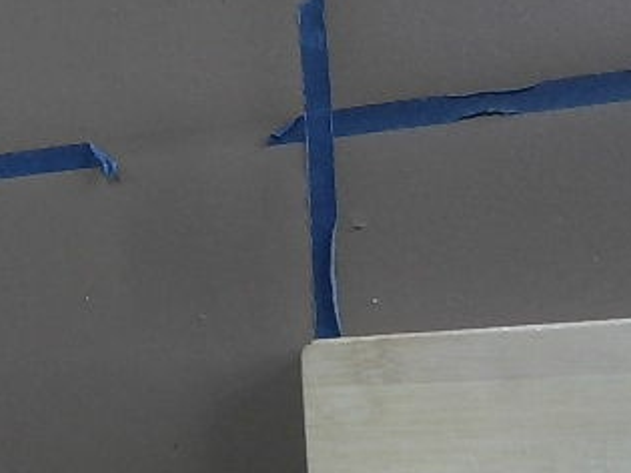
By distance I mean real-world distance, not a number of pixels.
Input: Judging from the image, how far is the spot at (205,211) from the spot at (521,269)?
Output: ~11.3 cm.
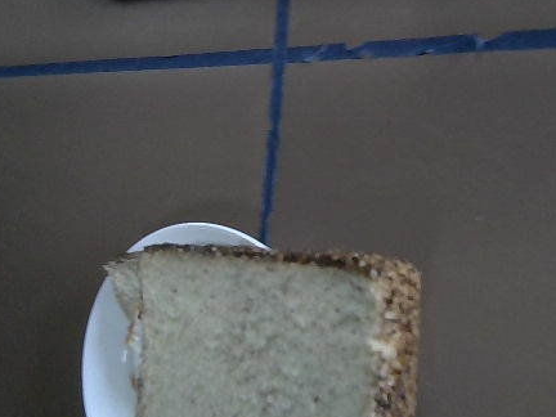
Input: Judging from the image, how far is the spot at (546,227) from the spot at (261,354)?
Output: ~19.8 cm.
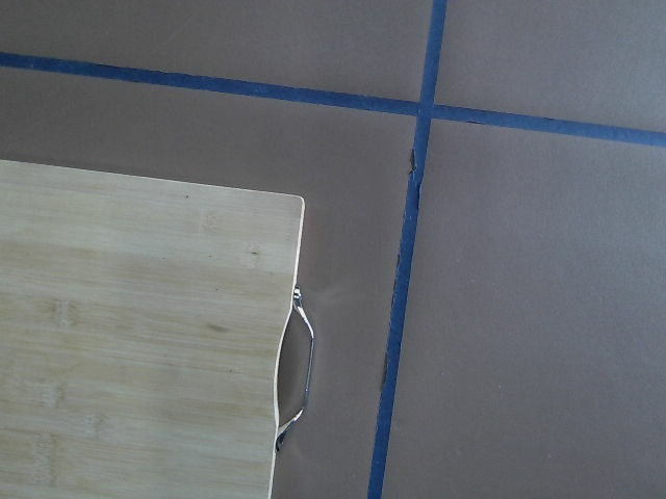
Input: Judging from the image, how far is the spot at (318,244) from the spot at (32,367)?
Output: ~21.7 cm.
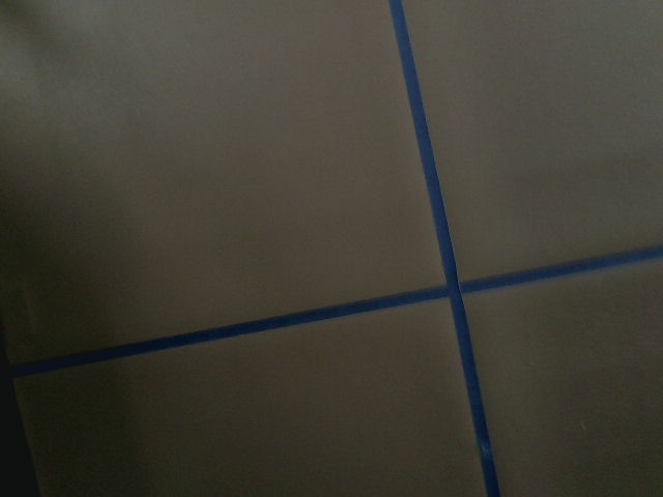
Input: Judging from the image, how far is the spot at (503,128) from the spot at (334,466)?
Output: ~29.0 cm.
